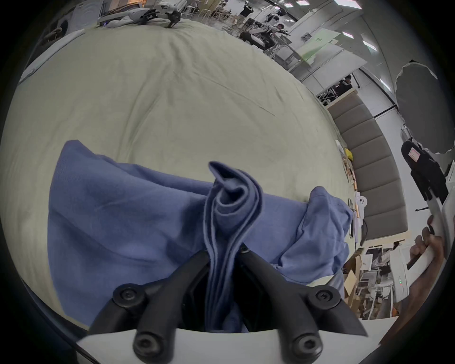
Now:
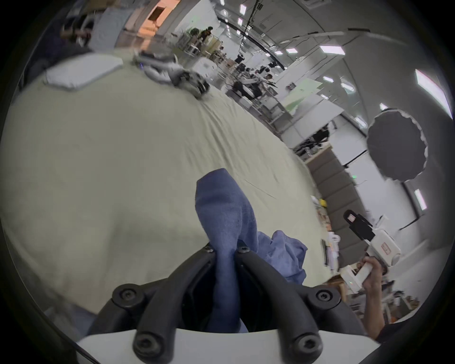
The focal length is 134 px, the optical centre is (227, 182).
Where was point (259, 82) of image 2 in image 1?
[269, 30]
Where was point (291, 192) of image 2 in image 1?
[306, 121]
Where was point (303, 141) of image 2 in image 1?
[324, 91]
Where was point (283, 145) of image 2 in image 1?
[295, 79]
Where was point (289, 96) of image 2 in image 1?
[305, 46]
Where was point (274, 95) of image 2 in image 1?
[288, 43]
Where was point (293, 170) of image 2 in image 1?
[310, 103]
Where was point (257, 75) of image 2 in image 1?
[265, 24]
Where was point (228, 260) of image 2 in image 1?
on the gripper
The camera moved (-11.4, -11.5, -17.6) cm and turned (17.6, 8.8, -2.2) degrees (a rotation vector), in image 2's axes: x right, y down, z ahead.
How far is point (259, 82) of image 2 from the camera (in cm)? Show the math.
In image 1: (269, 30)
Lens distortion: too large to triangulate
Estimated depth: about 306.9 cm
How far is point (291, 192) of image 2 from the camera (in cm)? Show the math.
In image 1: (306, 121)
Lens distortion: too large to triangulate
Estimated depth: about 62.4 cm
